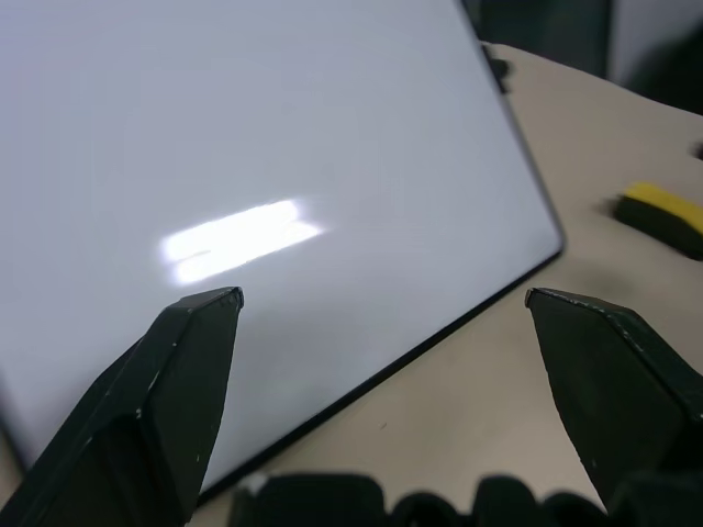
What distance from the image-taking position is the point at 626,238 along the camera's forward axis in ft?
0.999

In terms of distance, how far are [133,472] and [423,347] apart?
16.3 centimetres

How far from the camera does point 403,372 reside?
199 millimetres

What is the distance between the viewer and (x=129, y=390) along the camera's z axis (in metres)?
0.060

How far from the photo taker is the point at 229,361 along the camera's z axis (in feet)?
0.311

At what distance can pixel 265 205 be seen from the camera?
0.183m

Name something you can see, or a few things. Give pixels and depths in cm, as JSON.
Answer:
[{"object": "eraser", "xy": [660, 215], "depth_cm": 30.1}]

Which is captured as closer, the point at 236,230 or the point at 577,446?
the point at 577,446

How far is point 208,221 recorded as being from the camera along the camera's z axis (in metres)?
0.168

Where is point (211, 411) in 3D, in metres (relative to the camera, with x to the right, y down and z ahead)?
(-0.026, 0.027, 0.081)

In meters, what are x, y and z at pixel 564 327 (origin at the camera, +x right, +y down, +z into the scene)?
(0.044, 0.013, 0.088)

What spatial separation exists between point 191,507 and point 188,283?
10.0cm

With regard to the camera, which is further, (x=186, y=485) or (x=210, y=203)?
(x=210, y=203)

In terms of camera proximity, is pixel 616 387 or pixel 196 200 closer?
pixel 616 387

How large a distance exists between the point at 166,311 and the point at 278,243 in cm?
10.7

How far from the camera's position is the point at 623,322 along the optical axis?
73 mm

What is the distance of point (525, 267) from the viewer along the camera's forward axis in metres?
0.265

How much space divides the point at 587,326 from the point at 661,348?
0.043 ft
